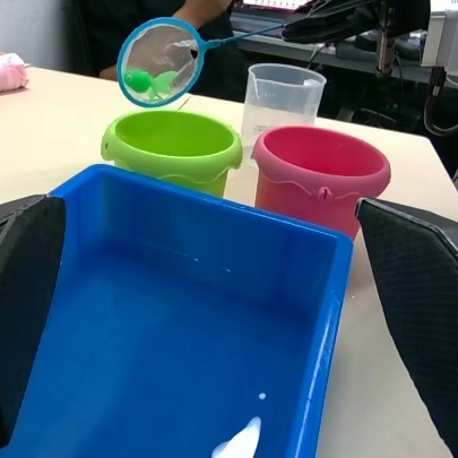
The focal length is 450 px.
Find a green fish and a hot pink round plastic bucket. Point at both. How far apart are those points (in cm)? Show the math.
Green fish: at (138, 79), depth ≈ 38.8 cm
Hot pink round plastic bucket: at (321, 178), depth ≈ 32.9 cm
Difference across the image ≈ 16.8 cm
Depth difference = 38.8 - 32.9 = 5.9 cm
Distance = √(difference across the image² + depth difference²) = √(16.8² + 5.9²) = 17.8 cm
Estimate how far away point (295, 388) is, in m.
0.259
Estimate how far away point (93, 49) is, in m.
1.060
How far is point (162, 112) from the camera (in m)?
0.415
